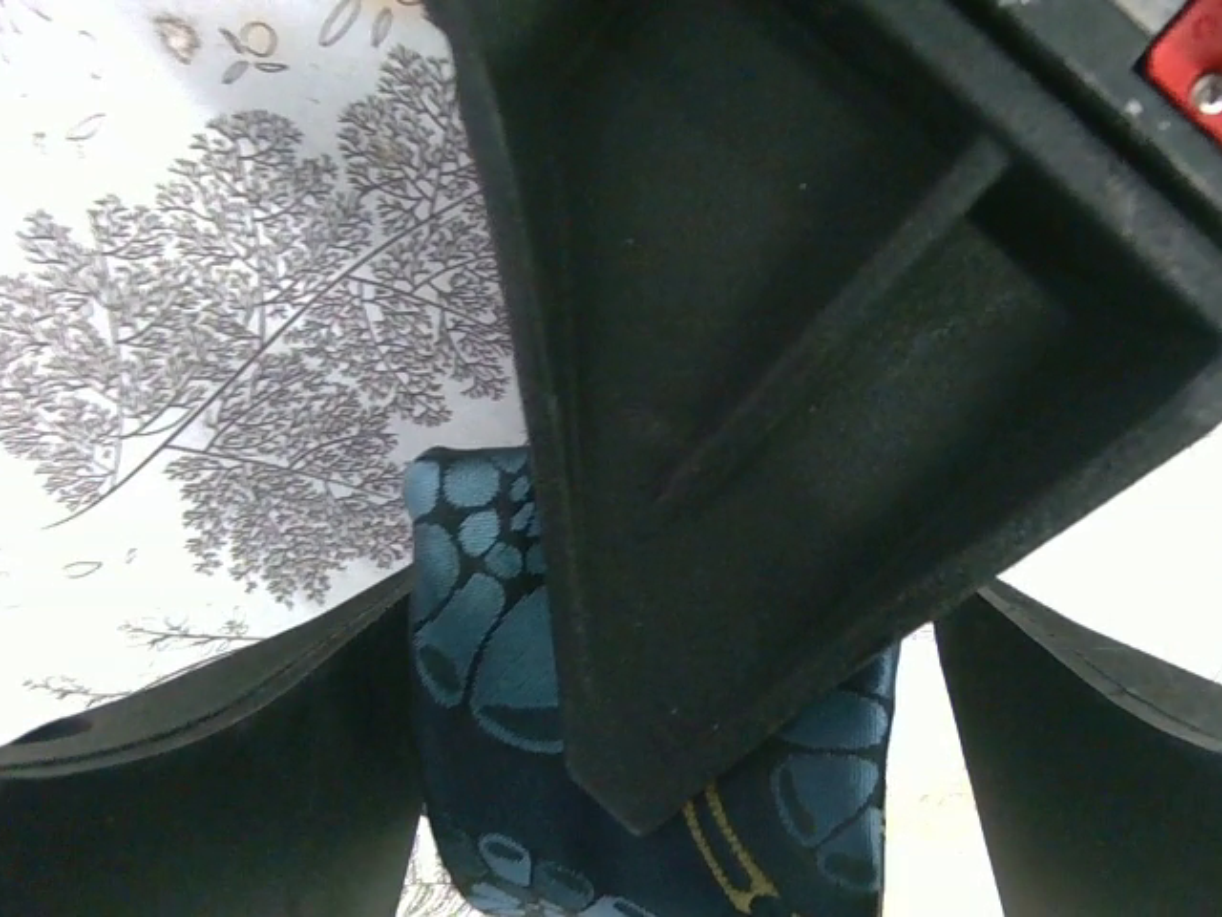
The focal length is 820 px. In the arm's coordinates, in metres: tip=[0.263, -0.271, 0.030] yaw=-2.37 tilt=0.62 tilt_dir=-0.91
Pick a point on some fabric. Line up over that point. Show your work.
Fabric: at (768, 851)
Spot straight below the gripper: (702, 570)
Error right in the picture ≈ 0.004 m
Error up in the picture ≈ -0.008 m
Picture right, in the arm's axes = (cos(yaw), sin(yaw)) = (cos(-2.37), sin(-2.37)) = (-0.717, -0.697)
Picture up, in the arm's axes = (-sin(yaw), cos(yaw)) = (0.697, -0.717)
Move = error right × picture right + error up × picture up = 0.004 × (-0.717, -0.697) + (-0.008) × (0.697, -0.717) = (-0.008, 0.003) m
New position = tip + move = (0.263, -0.271) + (-0.008, 0.003) = (0.255, -0.268) m
Distance to move = √((-0.008)² + 0.003²) = 0.009 m
Already lined up (within 0.02 m)? 0.009 < 0.02, so yes
